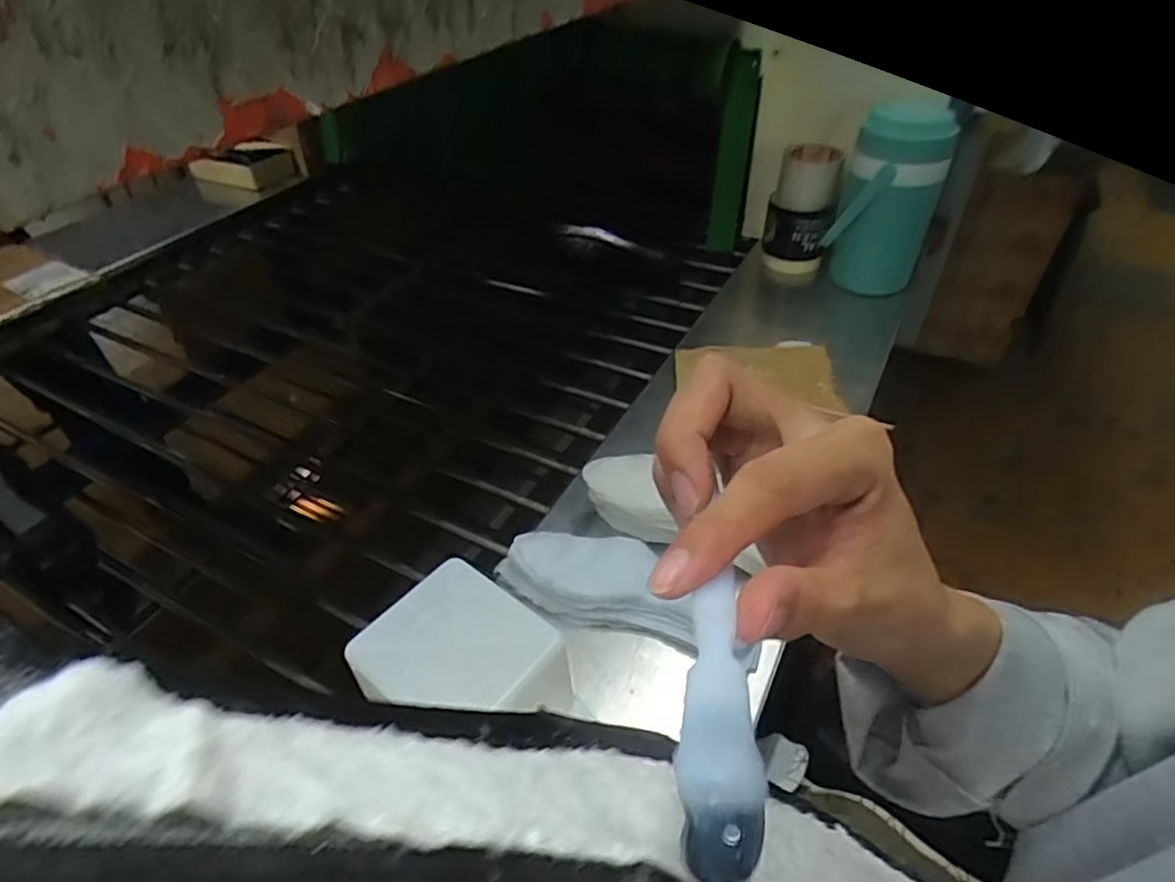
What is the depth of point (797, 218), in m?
0.90
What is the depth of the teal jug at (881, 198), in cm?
86.0
